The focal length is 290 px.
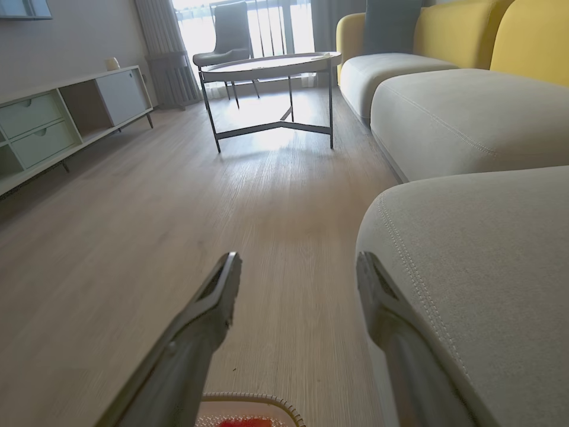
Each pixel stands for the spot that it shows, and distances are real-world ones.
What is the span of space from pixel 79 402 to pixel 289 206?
842mm

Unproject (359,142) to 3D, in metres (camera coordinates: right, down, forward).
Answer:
(0.439, -0.414, 1.683)

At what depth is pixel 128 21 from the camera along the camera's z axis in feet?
11.226

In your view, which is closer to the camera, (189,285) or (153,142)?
(189,285)

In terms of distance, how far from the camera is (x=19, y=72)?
2.174 meters

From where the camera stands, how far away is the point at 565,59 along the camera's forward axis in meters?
0.986

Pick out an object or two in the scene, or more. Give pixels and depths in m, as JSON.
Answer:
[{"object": "low media cabinet", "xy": [30, 127], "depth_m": 1.573}, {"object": "round metal-legged coffee table", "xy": [272, 64], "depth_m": 1.611}]

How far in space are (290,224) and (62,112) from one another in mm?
1647

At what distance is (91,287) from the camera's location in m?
0.940

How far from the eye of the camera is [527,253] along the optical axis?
0.987 feet

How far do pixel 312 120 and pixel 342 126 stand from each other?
1.079ft

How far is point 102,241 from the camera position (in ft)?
3.857

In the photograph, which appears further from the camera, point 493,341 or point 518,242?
point 518,242

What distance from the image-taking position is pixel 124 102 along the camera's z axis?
91.59 inches

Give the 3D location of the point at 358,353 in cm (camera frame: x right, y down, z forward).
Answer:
(15.7, 29.5, 60.8)

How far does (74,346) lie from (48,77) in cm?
260.4

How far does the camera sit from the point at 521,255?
0.300 metres

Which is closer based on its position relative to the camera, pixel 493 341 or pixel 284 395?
pixel 493 341
